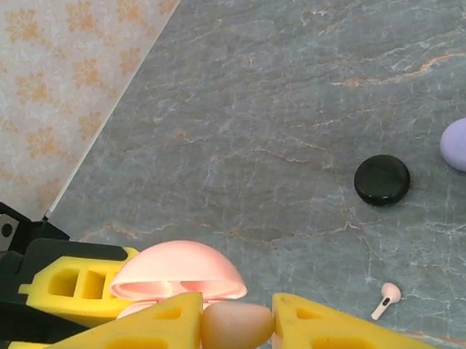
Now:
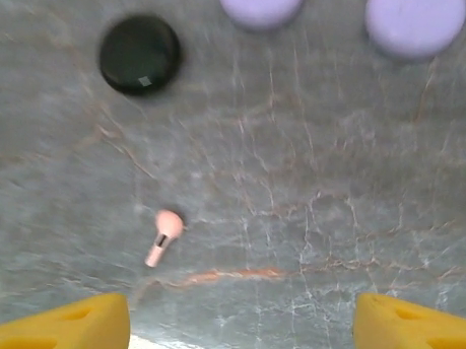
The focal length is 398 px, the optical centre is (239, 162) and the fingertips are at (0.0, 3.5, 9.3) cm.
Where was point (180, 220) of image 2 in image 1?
[399, 291]
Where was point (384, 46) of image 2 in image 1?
out of view
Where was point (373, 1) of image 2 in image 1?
out of view
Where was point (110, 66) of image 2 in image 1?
[362, 184]
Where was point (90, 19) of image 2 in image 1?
[349, 155]
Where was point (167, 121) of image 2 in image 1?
[394, 224]
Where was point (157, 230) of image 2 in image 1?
[382, 296]
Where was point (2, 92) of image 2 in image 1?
[288, 193]
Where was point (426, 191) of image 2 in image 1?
out of view
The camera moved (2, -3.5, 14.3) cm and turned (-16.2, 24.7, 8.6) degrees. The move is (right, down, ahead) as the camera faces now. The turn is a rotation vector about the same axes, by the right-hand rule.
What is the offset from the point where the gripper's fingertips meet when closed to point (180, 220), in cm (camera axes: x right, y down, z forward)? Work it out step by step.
Same point in image 1: (399, 291)
Lens distortion: small
With the camera's turn undone = (399, 291) rotated by (16.2, -24.7, -8.6) degrees = (224, 158)
Parallax in y = 158 - 220 = -62 px
Pixels from centre = 158 - 162 = -4 px
Depth = (focal length * move down - pixels from centre * move ahead) / parallax = (398 * (-3.5) - (-4) * 14.3) / (-62) = (-1393 - (-57.2)) / (-62) = -1335.8 / (-62) = 21.5 cm
Right of the camera = (x - centre x) * depth / focal length = (180 - 239) * 21.5 / 398 = -3.2 cm
Down from the camera = (y - centre y) * depth / focal length = (220 - 162) * 21.5 / 398 = 3.1 cm
From the fingertips = (right, down, depth) - fingertips = (-3.2, 3.1, 21.5) - (0.0, 3.5, 9.3) = (-3.2, -0.4, 12.2) cm
Between the fingers? no
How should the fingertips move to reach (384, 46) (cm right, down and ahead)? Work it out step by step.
Same point in image 1: out of view, so can't triangulate
Estimated depth: about 20.9 cm
Right of the camera = (x - centre x) * depth / focal length = (384 - 239) * 20.9 / 398 = 7.6 cm
Down from the camera = (y - centre y) * depth / focal length = (46 - 162) * 20.9 / 398 = -6.1 cm
From the fingertips = (right, down, depth) - fingertips = (7.6, -6.1, 20.9) - (0.0, 3.5, 9.3) = (7.6, -9.6, 11.6) cm
Between the fingers? no
